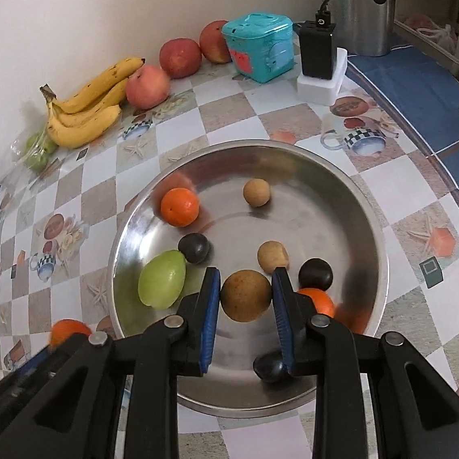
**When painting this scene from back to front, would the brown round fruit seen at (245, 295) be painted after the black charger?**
yes

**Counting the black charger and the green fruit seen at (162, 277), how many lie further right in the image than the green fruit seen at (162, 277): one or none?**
one

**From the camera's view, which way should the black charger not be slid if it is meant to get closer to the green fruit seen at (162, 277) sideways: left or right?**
right

